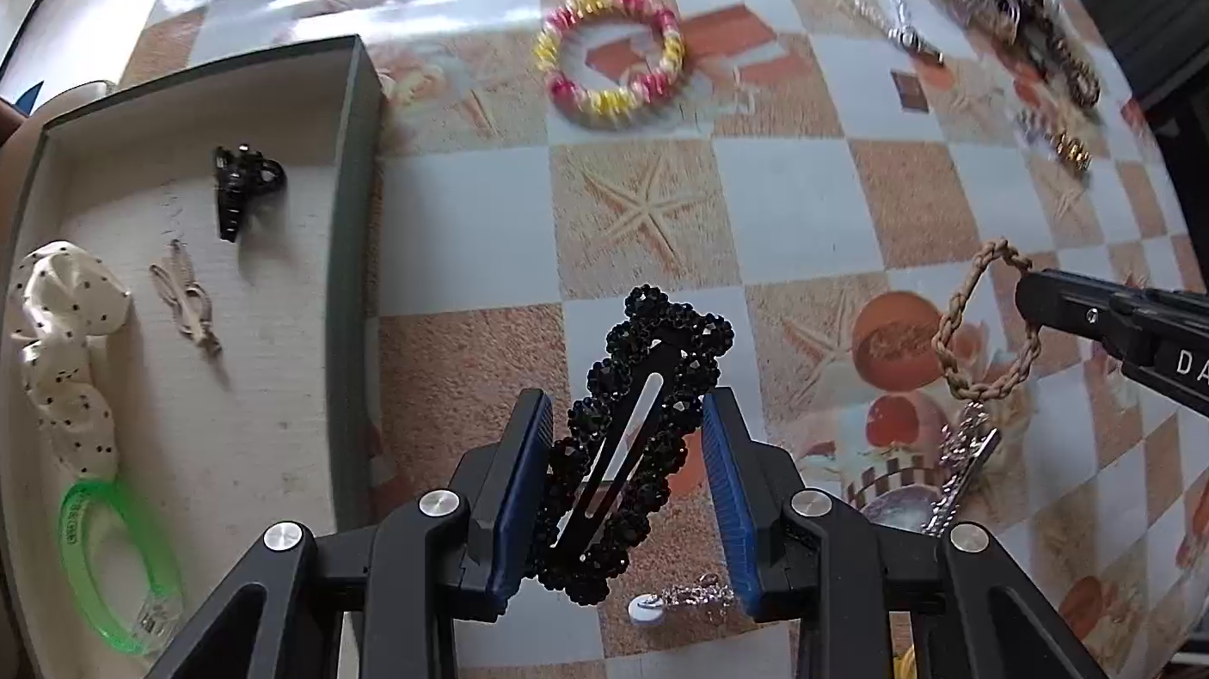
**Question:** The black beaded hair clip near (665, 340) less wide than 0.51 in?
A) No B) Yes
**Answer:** A

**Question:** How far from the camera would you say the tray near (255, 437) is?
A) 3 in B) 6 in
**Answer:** B

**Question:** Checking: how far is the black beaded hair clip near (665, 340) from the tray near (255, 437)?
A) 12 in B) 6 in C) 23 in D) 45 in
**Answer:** B

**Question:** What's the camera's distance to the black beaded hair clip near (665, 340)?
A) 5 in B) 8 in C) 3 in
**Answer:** A

